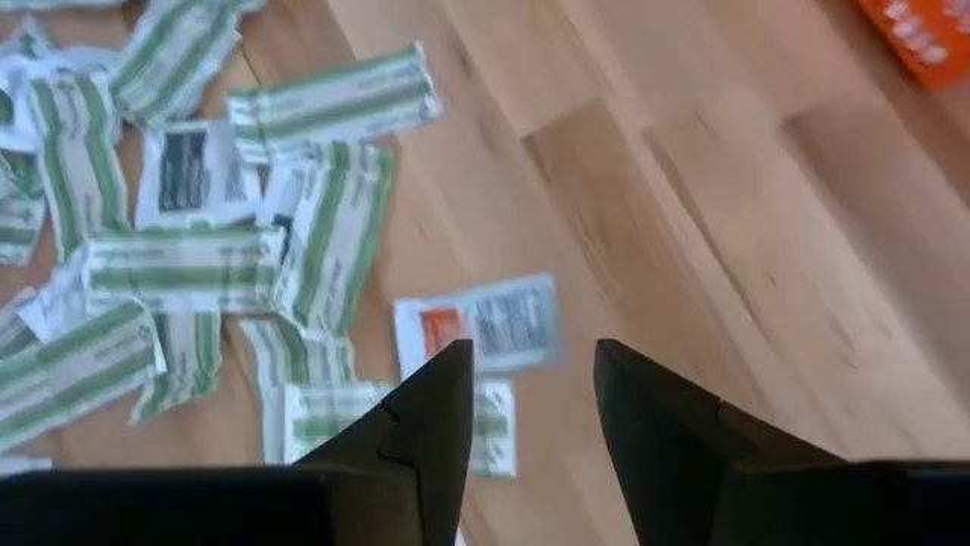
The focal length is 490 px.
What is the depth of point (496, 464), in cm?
18.2
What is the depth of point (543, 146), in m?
0.200
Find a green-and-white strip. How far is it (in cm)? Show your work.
Pixel: (366, 100)
Opposite edges: (234, 132), (433, 81)
Span in the image = sqrt((433 - 234)**2 + (132 - 81)**2) = 205 px
Real span ~ 8.8 cm
Distance from the camera = focal length * real span / span in the image = 490 * 8.8 / 205 = 21.0 cm
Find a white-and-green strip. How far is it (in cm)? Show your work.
Pixel: (335, 232)
Opposite edges: (307, 336), (358, 146)
Span in the image = sqrt((358 - 307)**2 + (336 - 146)**2) = 197 px
Real span ~ 8.0 cm
Distance from the camera = focal length * real span / span in the image = 490 * 8.0 / 197 = 19.9 cm
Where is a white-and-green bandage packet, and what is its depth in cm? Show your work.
Pixel: (79, 167)
Opposite edges: (70, 75), (88, 235)
Span in the image = sqrt((88 - 70)**2 + (235 - 75)**2) = 161 px
Real span ~ 7.3 cm
Distance from the camera = focal length * real span / span in the image = 490 * 7.3 / 161 = 22.2 cm
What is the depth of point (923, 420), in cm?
17.4
